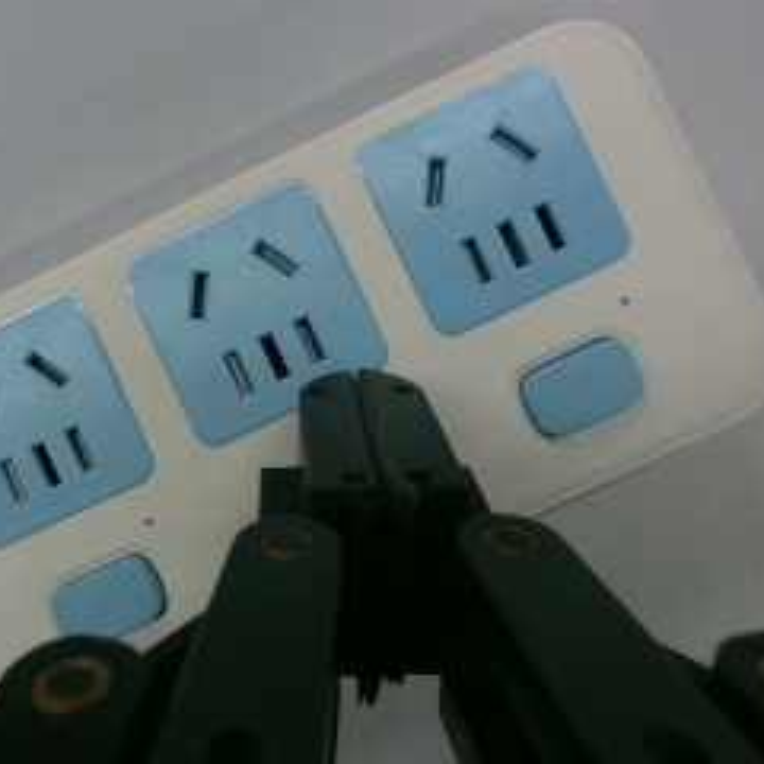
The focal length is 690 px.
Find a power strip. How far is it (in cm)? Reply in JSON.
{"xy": [479, 246], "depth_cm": 11.0}
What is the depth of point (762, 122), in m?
0.137
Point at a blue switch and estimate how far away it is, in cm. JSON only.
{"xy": [584, 389], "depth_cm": 10.8}
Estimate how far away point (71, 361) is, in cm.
11.5
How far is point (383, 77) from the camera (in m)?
0.142
